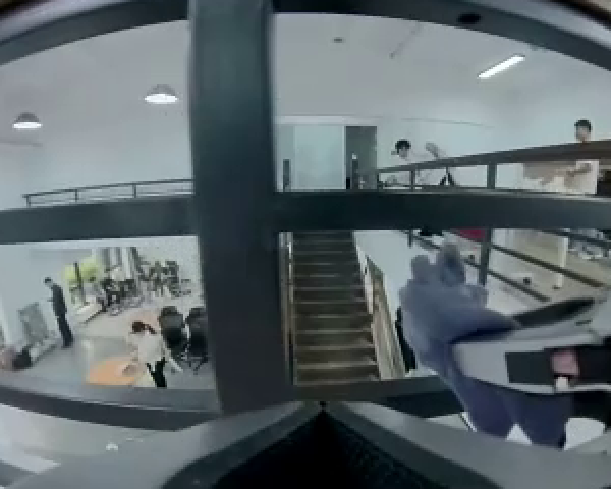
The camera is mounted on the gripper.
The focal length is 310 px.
Estimate the extra distance from the camera to the point at [190, 324] compared with the cloth at [459, 314]. (in centimeters) A rough figure will do. Return JSON. -> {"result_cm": 580}
